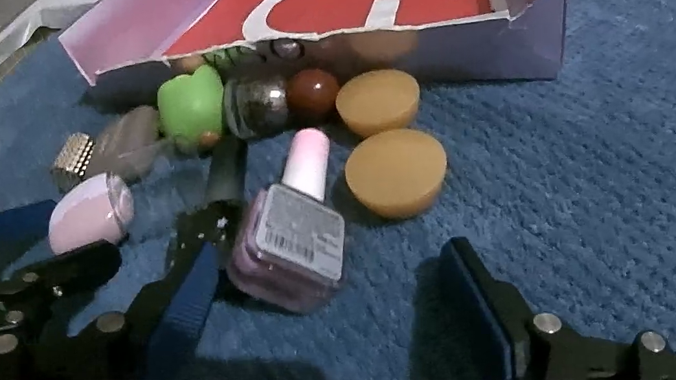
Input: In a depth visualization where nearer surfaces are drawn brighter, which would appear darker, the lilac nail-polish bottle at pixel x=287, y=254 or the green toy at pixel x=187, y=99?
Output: The green toy.
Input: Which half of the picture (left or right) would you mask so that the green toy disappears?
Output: Left.
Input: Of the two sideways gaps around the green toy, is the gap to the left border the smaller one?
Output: Yes.
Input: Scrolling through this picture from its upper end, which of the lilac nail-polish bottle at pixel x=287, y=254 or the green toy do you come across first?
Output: The green toy.
